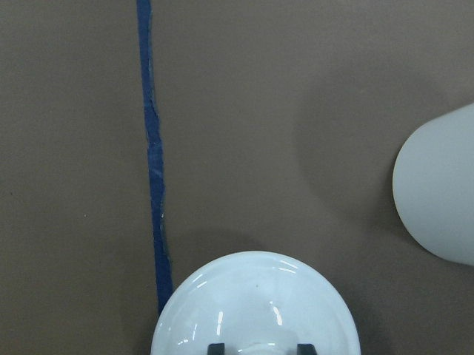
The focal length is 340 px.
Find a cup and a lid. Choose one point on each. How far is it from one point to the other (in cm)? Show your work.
Cup: at (441, 191), depth ≈ 17.9 cm
Lid: at (255, 303), depth ≈ 18.5 cm
Difference across the image ≈ 11.3 cm
Depth difference = 18.5 - 17.9 = 0.6 cm
Total distance = √(difference across the image² + depth difference²) = √(11.3² + 0.6²) = 11.3 cm
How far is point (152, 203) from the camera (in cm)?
21.5
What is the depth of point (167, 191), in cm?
21.6
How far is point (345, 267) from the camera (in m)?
0.221
